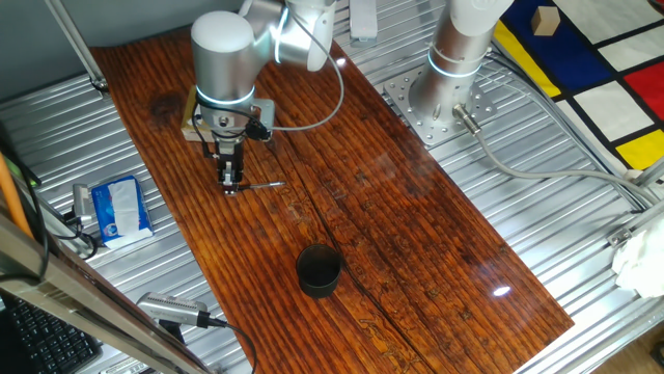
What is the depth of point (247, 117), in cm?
87.9
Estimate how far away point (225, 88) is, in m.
0.795
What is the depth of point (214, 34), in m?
0.712
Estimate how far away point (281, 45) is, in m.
0.834
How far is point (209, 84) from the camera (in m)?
0.793
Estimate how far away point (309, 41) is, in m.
0.824
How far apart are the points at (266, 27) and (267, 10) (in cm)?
4.4
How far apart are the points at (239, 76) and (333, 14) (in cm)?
20.0
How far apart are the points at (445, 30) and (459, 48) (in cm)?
4.7
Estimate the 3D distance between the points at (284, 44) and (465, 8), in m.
0.357
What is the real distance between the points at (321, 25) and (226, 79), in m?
0.186
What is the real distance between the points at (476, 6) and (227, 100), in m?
0.498
